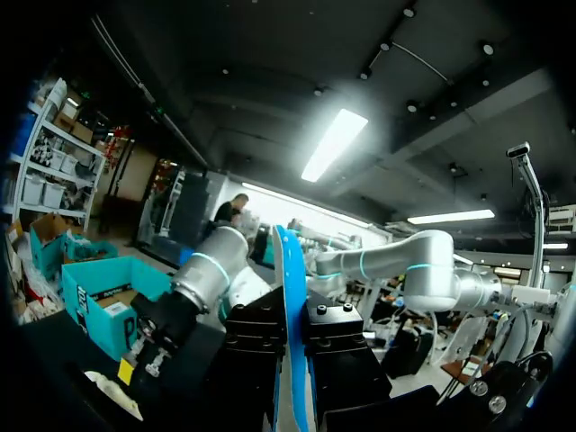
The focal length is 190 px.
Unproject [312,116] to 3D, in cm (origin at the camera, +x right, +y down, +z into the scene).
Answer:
(27.6, -149.1, 241.4)

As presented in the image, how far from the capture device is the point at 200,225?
169.4 cm

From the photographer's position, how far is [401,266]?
0.403 metres

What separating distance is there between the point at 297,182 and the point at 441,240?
4.505 m

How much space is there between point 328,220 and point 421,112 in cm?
348.4

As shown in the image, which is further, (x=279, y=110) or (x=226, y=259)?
(x=279, y=110)

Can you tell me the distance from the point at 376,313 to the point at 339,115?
231.5 cm

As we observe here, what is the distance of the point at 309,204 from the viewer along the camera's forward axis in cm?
474.4

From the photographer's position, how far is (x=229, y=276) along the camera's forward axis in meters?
0.346

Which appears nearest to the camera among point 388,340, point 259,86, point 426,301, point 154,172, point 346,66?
point 426,301

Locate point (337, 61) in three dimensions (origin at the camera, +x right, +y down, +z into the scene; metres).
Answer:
(0.450, -1.613, 1.380)

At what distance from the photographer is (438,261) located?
1.039 feet

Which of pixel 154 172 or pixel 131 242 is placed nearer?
pixel 131 242

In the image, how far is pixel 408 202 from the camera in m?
3.683

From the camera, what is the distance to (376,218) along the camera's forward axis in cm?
462.0

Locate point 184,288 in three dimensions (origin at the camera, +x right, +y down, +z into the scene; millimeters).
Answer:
(-178, 110, 262)

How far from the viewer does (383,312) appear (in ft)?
6.460

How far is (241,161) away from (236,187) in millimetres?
707

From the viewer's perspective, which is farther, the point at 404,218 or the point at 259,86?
the point at 404,218

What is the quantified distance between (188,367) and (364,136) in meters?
2.945

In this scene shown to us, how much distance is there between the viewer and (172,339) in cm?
19.7

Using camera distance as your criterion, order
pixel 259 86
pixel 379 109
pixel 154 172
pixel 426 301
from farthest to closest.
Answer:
pixel 154 172, pixel 259 86, pixel 379 109, pixel 426 301

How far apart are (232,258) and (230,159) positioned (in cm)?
489.6
